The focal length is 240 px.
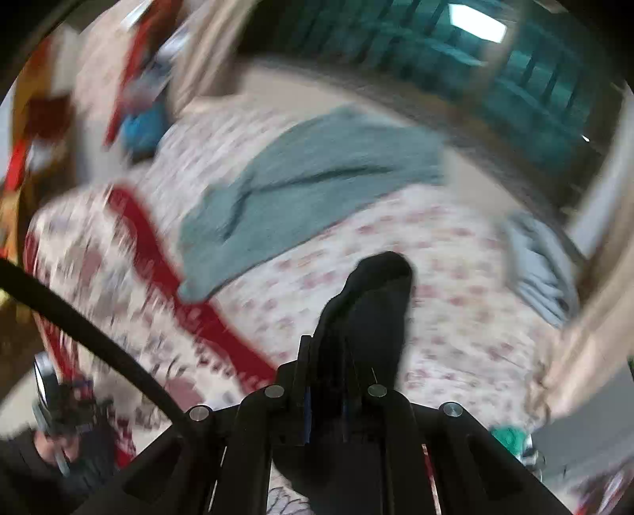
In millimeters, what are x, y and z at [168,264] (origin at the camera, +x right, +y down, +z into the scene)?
(-473, -52, 663)

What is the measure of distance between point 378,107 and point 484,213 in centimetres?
50.0

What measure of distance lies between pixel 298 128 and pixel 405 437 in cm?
67.1

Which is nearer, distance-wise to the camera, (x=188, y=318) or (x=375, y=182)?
(x=375, y=182)

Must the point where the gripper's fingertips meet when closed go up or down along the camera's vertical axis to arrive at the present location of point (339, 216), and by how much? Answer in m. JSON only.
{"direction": "up", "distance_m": 0.175}

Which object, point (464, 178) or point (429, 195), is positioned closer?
point (429, 195)

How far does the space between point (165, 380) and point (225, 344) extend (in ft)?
0.64

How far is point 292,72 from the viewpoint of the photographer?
70.4 centimetres

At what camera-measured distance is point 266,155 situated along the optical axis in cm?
53.4

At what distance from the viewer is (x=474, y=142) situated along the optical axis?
741 mm

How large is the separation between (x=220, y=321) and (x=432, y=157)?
2.426 feet

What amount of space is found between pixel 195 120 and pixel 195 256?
1.649ft

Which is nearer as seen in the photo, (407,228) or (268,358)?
(407,228)

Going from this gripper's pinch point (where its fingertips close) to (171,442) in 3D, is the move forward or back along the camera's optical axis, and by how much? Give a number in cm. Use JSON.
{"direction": "back", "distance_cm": 7.6}

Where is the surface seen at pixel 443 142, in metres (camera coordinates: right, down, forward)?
(0.394, -0.437, 0.612)

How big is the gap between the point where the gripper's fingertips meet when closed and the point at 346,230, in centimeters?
41.4

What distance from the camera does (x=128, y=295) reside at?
0.53 meters

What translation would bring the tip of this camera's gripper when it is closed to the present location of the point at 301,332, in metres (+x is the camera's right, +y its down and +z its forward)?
(-0.043, 0.085, 0.433)

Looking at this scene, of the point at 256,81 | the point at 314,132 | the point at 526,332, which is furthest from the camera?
the point at 256,81

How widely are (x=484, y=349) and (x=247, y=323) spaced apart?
57.6cm

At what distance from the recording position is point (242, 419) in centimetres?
6.5

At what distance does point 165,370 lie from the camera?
0.46 metres

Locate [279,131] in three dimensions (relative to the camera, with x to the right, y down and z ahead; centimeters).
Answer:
(-10.5, -40.1, 56.3)

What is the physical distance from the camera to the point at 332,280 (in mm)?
537

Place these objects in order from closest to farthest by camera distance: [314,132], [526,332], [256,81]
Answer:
1. [526,332]
2. [314,132]
3. [256,81]

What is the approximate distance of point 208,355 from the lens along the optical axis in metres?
0.55

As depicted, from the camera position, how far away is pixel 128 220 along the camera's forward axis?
2.001 feet
